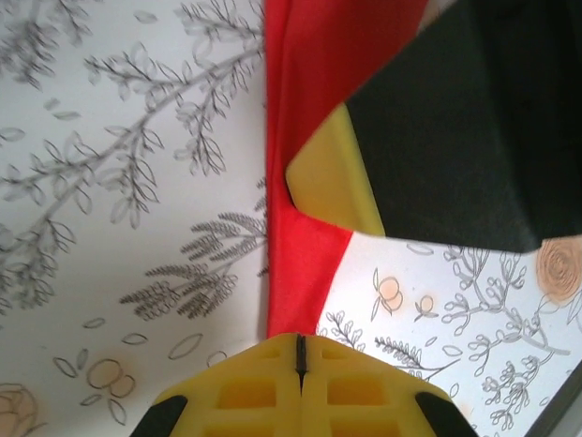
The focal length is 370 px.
Prompt: I'd like the distance from the camera to the spot at pixel (196, 211). I need it in mm. Digits only.
Response: 115

Prompt: I'd like the distance from the camera to the spot at pixel (380, 369). I need it in mm. Digits only.
Response: 71

Prompt: I'd like the distance from the camera to the spot at pixel (319, 119). I need it in mm. Digits only.
Response: 130

Prompt: I'd like the distance from the camera to the spot at pixel (478, 82). I need it in mm. Digits only.
Response: 67

Prompt: I'd like the distance from the camera to the spot at pixel (80, 388). I need it in mm. Digits only.
Response: 102

